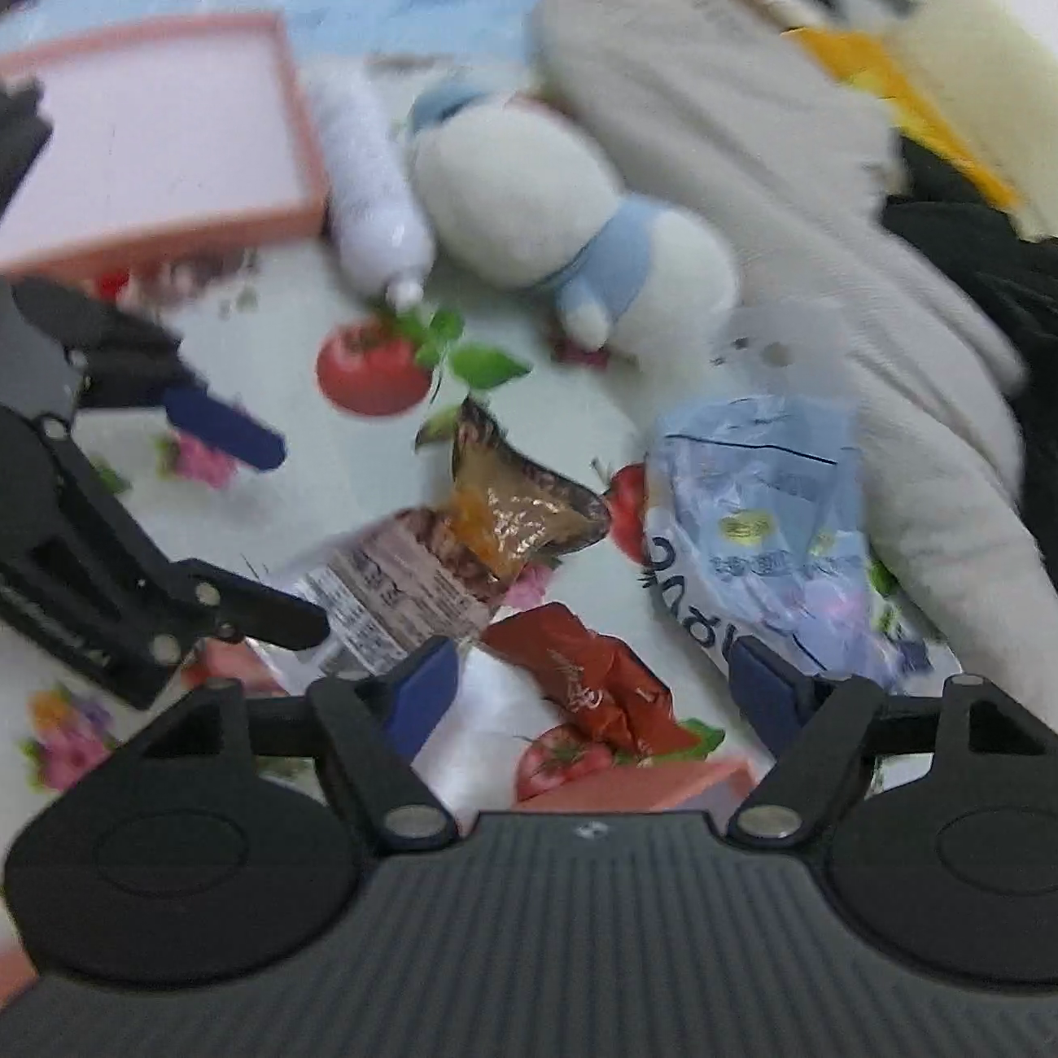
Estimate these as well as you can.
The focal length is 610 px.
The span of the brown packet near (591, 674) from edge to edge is 2 inches.
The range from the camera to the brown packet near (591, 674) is 11 inches.
